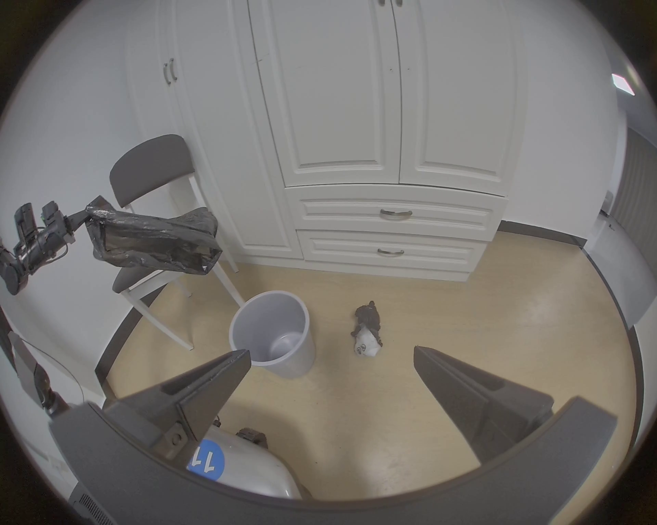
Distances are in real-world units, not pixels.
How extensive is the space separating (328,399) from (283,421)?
0.164 metres

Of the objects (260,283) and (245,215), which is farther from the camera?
(260,283)

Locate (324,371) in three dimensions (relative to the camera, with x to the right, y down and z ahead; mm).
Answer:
(-14, 368, 550)

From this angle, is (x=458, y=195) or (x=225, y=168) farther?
(x=225, y=168)

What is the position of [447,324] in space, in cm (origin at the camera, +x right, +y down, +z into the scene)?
(47.3, 24.1, 60.4)

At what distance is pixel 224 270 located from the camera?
3.325 feet

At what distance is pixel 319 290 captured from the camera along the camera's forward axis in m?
0.821

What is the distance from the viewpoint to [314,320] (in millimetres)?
706

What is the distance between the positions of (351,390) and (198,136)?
1.092 meters

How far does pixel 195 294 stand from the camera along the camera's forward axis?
0.879 m

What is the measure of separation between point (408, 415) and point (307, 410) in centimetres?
31.2

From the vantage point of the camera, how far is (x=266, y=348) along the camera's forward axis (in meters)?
0.593

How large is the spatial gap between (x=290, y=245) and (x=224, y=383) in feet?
2.591

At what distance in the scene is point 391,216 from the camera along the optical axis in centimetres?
59.1

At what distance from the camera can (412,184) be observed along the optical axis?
1.682 ft

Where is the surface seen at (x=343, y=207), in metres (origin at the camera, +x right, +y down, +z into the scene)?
(0.053, -0.197, 0.616)

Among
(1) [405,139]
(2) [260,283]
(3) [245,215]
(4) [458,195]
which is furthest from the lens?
(2) [260,283]

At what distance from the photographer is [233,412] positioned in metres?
0.448

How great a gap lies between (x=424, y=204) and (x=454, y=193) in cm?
10.6

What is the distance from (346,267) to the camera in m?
0.848

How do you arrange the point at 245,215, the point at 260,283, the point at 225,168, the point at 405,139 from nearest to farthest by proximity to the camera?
the point at 405,139 → the point at 225,168 → the point at 245,215 → the point at 260,283

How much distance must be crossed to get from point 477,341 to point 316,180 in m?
0.848

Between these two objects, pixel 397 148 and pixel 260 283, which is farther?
pixel 260 283
